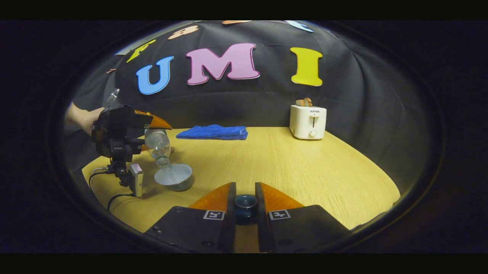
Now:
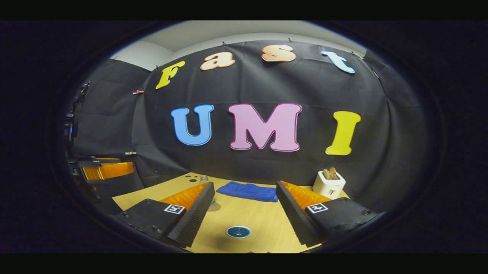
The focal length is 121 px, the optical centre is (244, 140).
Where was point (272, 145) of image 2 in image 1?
[229, 74]
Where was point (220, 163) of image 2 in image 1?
[181, 106]
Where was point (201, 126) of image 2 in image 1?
[161, 74]
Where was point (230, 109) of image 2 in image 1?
[188, 54]
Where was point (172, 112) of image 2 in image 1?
[137, 72]
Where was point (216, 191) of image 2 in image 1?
[175, 136]
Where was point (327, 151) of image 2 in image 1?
[293, 79]
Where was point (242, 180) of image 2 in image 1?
[205, 121]
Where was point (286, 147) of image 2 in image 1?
[245, 74]
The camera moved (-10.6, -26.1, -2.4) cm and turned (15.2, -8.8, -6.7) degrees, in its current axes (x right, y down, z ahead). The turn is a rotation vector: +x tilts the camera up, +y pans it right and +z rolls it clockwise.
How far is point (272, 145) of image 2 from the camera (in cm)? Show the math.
Same point in image 1: (229, 74)
Lens distortion: too large to triangulate
Estimated depth ≈ 66.5 cm
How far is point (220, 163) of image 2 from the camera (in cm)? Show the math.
Same point in image 1: (181, 106)
Lens distortion: too large to triangulate
Estimated depth ≈ 77.1 cm
